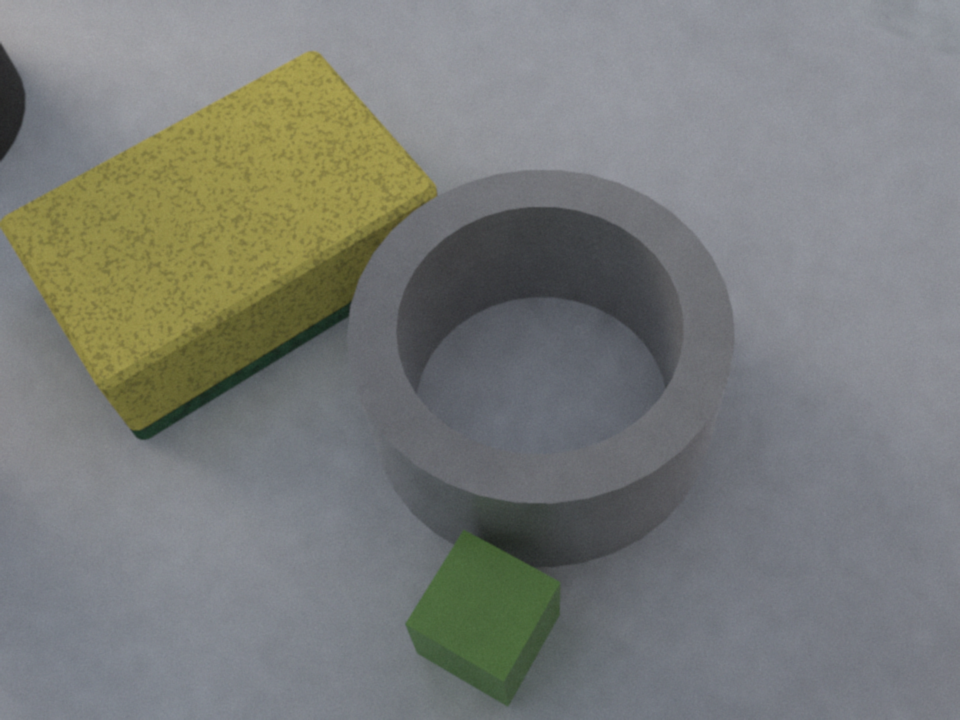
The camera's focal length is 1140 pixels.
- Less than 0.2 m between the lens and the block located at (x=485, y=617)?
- No.
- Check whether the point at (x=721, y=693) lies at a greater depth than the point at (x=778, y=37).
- No.
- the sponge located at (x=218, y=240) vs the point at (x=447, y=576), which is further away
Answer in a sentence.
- The sponge located at (x=218, y=240) lies farther out.
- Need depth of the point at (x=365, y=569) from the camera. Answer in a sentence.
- It's 0.321 m away.
